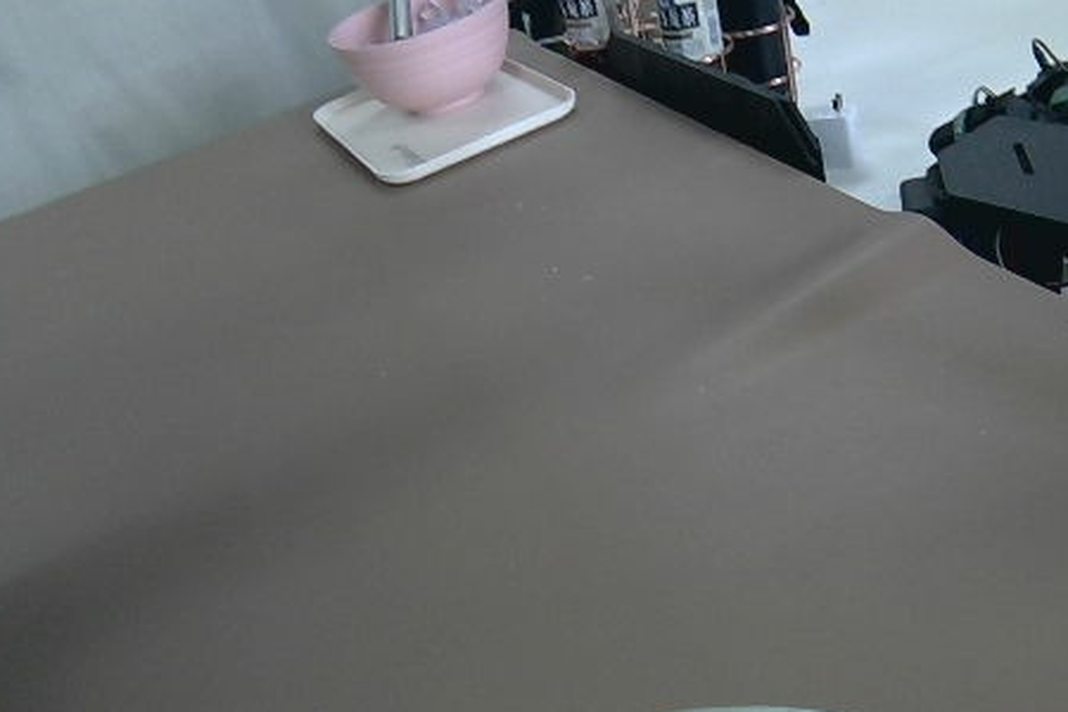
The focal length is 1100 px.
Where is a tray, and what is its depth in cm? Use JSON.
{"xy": [404, 148], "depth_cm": 112.3}
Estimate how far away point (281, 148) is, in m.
1.23
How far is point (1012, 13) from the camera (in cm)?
133.6
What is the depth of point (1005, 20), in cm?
131.9
